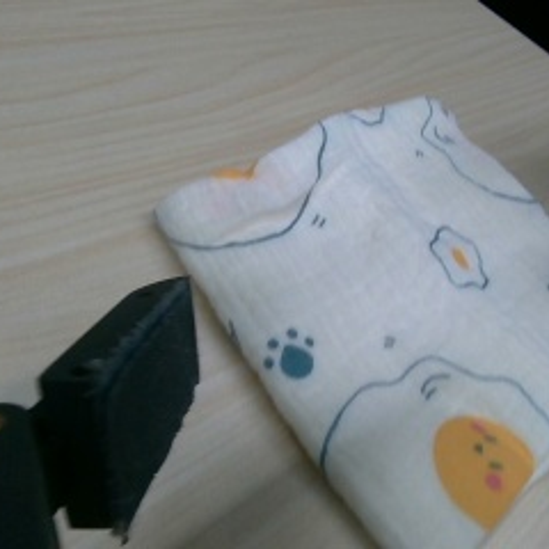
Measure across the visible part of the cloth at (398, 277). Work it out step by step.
Real span ~ 14.1 cm
Opposite edges: (299, 138), (540, 475)
Span in the image = sqrt((540 - 299)**2 + (475 - 138)**2) = 414 px
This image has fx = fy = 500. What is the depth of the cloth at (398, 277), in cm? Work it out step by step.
Depth = focal length * real span / span in the image = 500 * 14.1 / 414 = 17.0 cm
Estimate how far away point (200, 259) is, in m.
0.158
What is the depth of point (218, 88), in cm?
23.2
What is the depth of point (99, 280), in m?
0.155
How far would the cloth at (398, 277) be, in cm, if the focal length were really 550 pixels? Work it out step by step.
Depth = focal length * real span / span in the image = 550 * 14.1 / 414 = 18.7 cm
